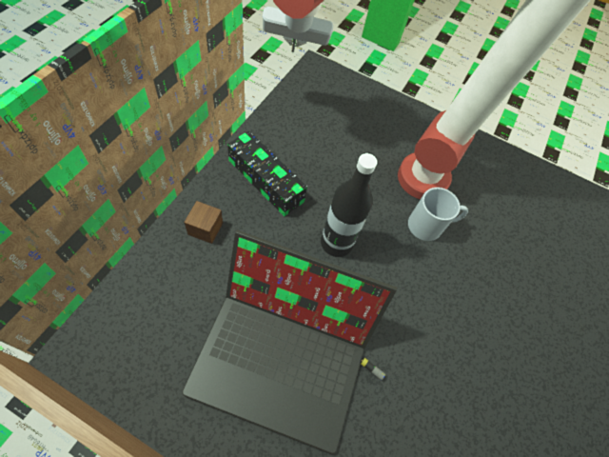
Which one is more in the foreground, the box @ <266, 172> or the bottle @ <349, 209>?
The bottle, it seems.
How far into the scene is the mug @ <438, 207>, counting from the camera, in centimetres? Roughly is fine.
Estimated at 99 cm.
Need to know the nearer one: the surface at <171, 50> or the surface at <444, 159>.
Closer: the surface at <444, 159>
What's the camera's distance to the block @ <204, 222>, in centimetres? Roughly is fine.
I'd estimate 88 cm.
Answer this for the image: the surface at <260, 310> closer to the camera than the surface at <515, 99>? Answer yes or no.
yes
